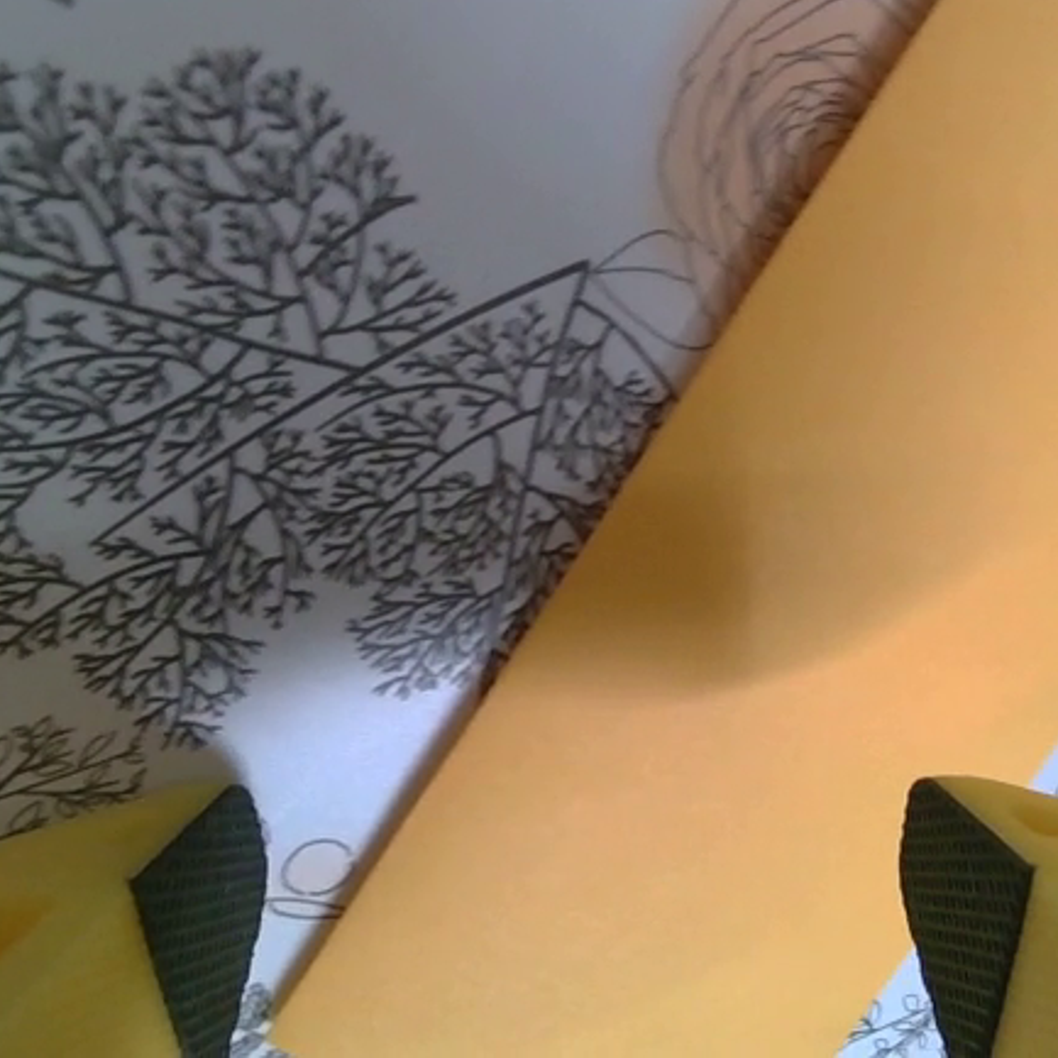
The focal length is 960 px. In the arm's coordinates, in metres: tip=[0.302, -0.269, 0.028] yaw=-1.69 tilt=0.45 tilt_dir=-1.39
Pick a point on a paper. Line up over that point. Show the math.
Paper: pixel (873, 497)
Spot straight below the gripper: (531, 753)
Offset right in the picture ~ 0.044 m
Offset up in the picture ~ 0.023 m
Picture right, in the arm's axes = (cos(yaw), sin(yaw)) = (cos(-1.69), sin(-1.69)) = (-0.119, -0.993)
Picture up, in the arm's axes = (-sin(yaw), cos(yaw)) = (0.993, -0.119)
Move = offset right * picture right + offset up * picture up = 0.044 * (-0.119, -0.993) + 0.023 * (0.993, -0.119) = (0.018, -0.046) m
Target = tip + move = (0.302, -0.269) + (0.018, -0.046) = (0.320, -0.315) m
Length of the move = sqrt(0.018**2 + (-0.046)**2) = 0.049 m
Lined up to begin with (within 0.02 m)? 0.049 >= 0.02, so no
